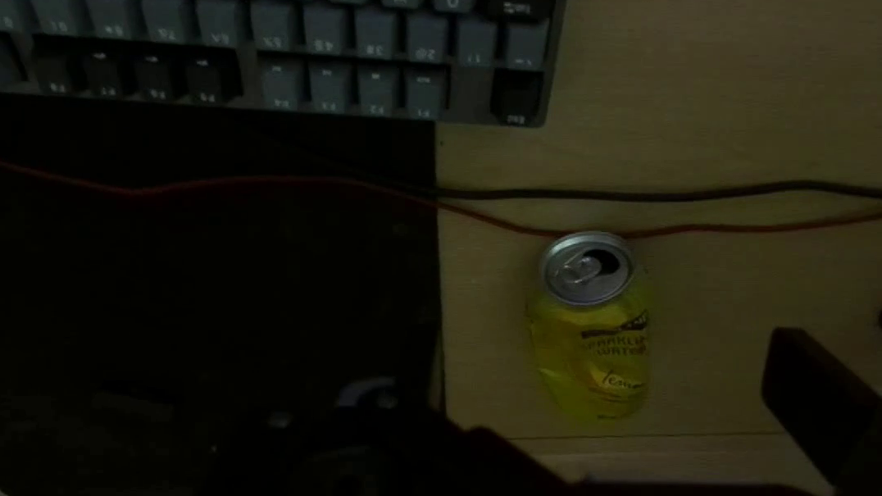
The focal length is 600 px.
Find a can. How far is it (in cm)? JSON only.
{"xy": [592, 357], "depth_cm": 34.9}
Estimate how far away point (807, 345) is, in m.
0.144
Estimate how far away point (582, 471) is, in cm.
55.1
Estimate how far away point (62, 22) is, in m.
0.238
